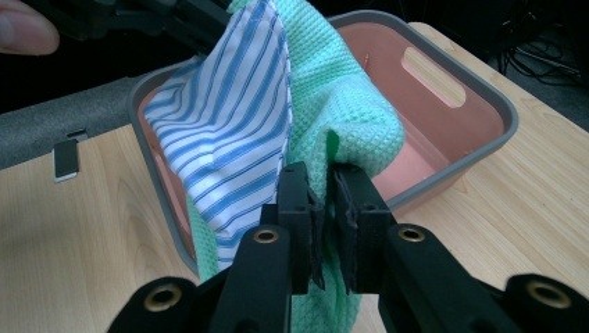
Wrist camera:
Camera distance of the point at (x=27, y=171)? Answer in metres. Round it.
0.30 metres.
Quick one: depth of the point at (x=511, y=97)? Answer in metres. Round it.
0.37 metres.
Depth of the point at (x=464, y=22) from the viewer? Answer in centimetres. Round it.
135 centimetres.
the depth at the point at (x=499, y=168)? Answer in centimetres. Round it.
31 centimetres.
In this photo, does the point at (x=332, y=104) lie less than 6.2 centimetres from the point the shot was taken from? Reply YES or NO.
NO.
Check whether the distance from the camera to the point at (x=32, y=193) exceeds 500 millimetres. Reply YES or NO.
NO.
